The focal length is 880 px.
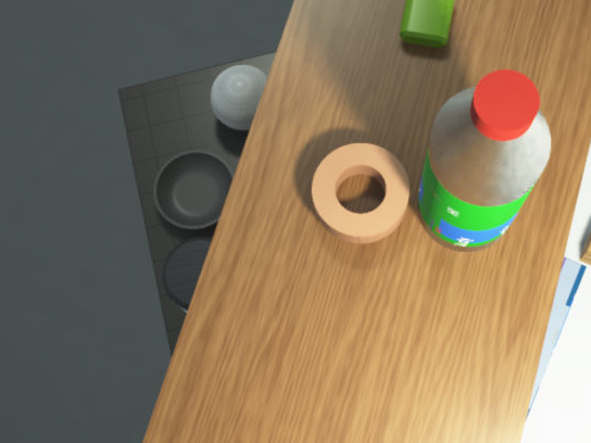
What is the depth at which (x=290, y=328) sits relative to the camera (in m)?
0.55

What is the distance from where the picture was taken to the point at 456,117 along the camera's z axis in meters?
0.43

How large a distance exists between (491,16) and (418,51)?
0.183ft

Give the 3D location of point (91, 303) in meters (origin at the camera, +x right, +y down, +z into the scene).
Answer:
(-0.417, 0.168, 1.839)

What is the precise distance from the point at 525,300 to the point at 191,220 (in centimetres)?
44.5

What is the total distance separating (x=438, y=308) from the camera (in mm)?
543

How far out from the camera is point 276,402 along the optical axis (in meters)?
0.54

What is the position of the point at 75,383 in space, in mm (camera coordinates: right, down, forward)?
(-439, 325, 1797)

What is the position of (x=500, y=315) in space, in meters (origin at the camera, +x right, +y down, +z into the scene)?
(0.126, 0.058, 0.539)

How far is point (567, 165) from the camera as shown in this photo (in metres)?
0.56

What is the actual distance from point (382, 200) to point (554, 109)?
129mm

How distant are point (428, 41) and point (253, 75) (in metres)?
0.33

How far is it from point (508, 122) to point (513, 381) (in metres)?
0.20

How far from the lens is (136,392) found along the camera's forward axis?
70.22 inches

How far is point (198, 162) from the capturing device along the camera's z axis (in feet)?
3.03

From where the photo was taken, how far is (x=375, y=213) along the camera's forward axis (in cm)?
54.2

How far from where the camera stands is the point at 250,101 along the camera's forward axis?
0.88 metres
